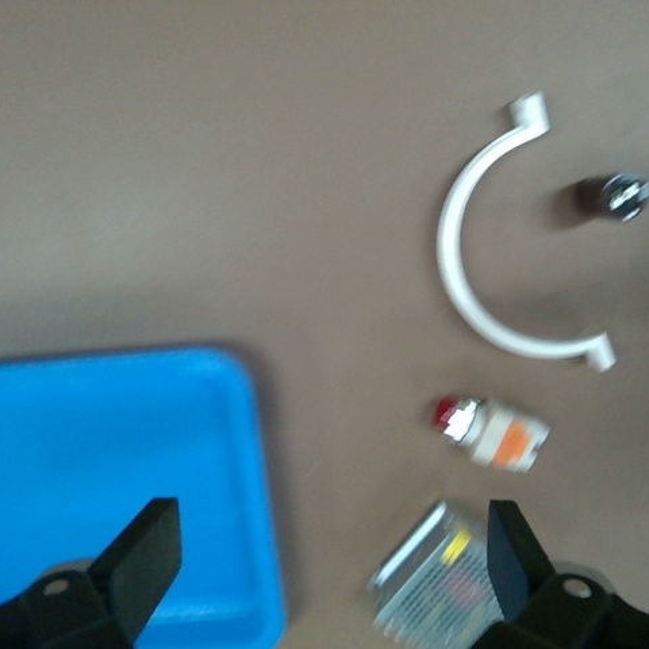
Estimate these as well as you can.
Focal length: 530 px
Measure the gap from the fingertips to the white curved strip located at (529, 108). The gap is 29.2 centimetres.
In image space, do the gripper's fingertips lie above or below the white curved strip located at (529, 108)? In the photo, the gripper's fingertips are below the white curved strip located at (529, 108).
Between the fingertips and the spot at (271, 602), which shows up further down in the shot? In the shot, the spot at (271, 602) appears further down.
